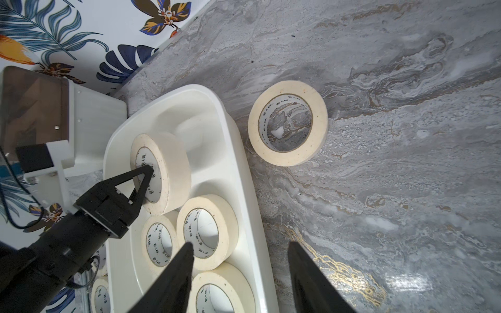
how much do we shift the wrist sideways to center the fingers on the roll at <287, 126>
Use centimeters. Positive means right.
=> 7.2
